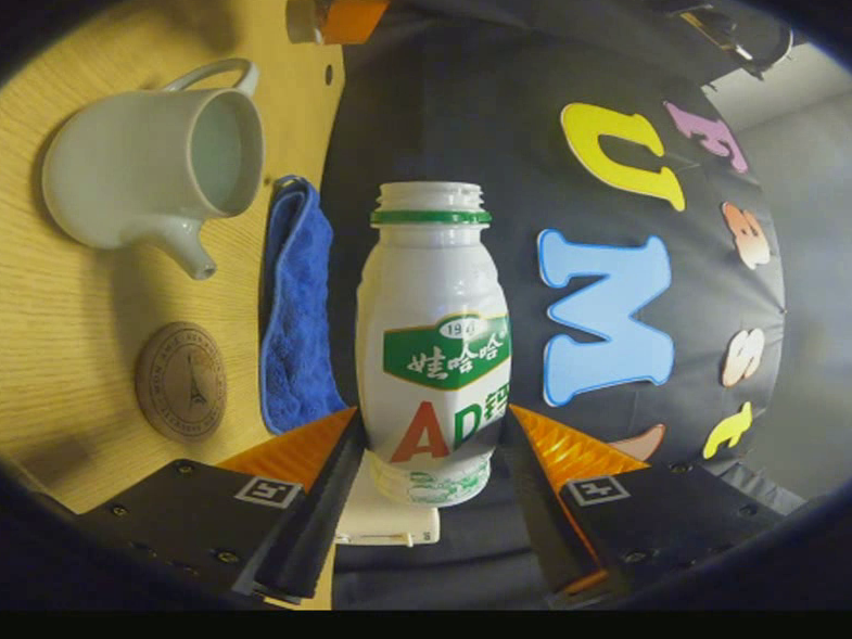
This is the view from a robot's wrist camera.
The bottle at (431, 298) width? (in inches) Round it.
Approximately 2 in
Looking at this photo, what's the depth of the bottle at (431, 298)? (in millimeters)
Approximately 101 mm
